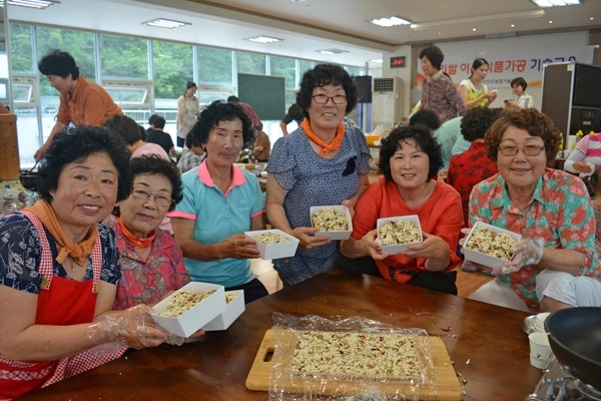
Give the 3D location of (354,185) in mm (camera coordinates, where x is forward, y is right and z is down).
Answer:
(2367, 268, -73)

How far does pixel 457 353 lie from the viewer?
1295mm

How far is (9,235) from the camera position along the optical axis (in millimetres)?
1242

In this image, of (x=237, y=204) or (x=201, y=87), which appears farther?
(x=201, y=87)

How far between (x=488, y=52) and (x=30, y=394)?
11.7 m

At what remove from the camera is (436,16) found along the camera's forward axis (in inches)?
357

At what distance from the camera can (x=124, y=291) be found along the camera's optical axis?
5.20ft

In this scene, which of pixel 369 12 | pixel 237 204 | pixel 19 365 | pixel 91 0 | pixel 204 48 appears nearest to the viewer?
pixel 19 365

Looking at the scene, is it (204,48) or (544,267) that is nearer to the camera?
(544,267)

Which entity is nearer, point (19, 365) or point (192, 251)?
point (19, 365)

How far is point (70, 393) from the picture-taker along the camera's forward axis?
1.10 metres

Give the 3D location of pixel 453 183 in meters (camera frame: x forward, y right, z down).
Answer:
(3.50, 1.13, -0.12)

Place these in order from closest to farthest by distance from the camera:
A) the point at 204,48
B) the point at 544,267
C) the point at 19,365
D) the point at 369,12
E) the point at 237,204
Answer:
the point at 19,365, the point at 544,267, the point at 237,204, the point at 369,12, the point at 204,48

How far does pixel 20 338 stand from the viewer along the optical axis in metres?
1.22

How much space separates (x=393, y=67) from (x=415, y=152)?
11.0 meters

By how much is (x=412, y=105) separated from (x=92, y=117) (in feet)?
31.8

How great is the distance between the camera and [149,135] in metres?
7.01

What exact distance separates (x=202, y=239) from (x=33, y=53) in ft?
27.5

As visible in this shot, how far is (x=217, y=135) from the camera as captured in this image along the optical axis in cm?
219

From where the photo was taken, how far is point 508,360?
1.26 m

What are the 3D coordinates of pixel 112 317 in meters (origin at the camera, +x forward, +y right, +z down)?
(1.28, -0.51, 0.32)

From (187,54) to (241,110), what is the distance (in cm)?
957

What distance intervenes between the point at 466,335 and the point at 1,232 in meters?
1.33
